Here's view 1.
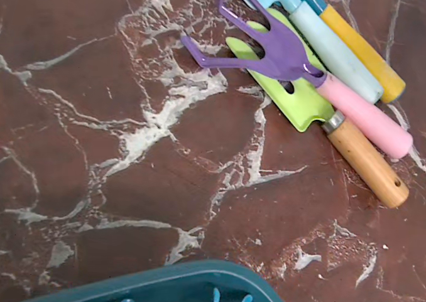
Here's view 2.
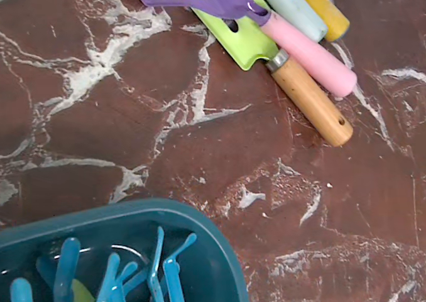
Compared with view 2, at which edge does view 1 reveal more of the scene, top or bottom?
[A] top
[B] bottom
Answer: [A]
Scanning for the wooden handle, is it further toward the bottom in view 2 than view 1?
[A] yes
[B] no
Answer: [B]
